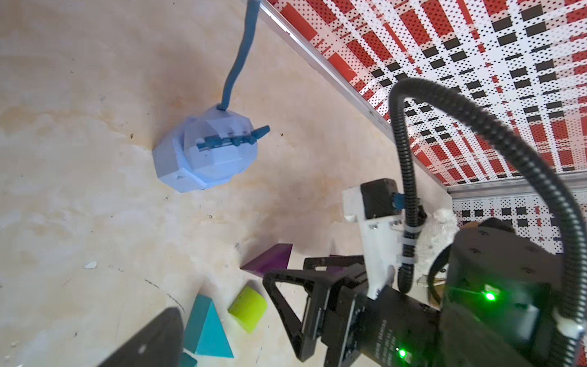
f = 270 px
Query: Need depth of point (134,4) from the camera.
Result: About 0.263 metres
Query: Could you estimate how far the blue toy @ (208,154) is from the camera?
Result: About 0.203 metres
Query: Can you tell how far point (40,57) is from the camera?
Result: About 0.216 metres
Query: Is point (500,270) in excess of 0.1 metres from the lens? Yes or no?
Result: Yes
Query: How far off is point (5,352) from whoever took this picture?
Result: About 0.195 metres
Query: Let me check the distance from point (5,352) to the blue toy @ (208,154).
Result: About 0.172 metres
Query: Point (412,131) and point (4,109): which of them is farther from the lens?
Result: Point (412,131)
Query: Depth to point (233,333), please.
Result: About 0.298 metres
